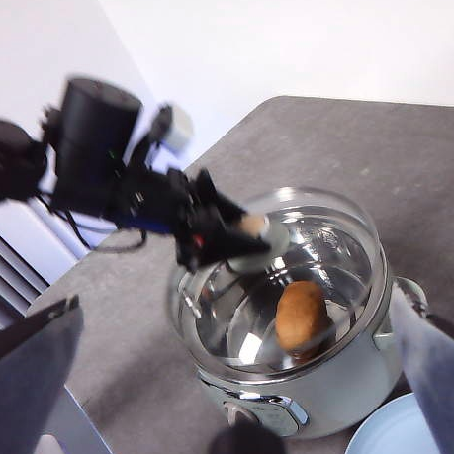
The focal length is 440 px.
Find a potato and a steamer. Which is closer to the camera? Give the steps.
Potato: at (302, 317), depth: about 47.2 cm
Steamer: at (313, 382), depth: about 40.3 cm
Depths: 40.3 < 47.2
Answer: steamer
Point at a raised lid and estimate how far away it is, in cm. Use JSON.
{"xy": [313, 242], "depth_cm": 55.4}
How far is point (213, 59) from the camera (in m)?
1.243
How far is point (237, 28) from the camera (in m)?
1.087
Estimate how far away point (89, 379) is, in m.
0.683
